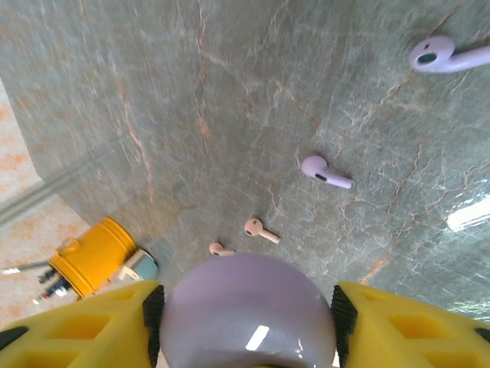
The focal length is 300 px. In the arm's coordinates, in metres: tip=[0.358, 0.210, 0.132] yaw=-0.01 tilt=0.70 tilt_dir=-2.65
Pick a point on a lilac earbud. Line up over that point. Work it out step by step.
Lilac earbud: at (431, 57)
Where the gripper would land: (375, 128)
Offset right in the picture ≈ 0.013 m
Offset up in the picture ≈ 0.045 m
Picture right, in the arm's axes = (cos(yaw), sin(yaw)) = (cos(-0.01), sin(-0.01)) = (1.000, -0.010)
Picture up, in the arm's axes = (-sin(yaw), cos(yaw)) = (0.010, 1.000)
Move = offset right × picture right + offset up × picture up = 0.013 × (1.000, -0.010) + 0.045 × (0.010, 1.000) = (0.013, 0.045) m
New position = tip + move = (0.358, 0.210) + (0.013, 0.045) = (0.371, 0.255) m
Length of the move = √(0.013² + 0.045²) = 0.047 m
Lined up to begin with (within 0.02 m)? 0.047 ≥ 0.02, so no
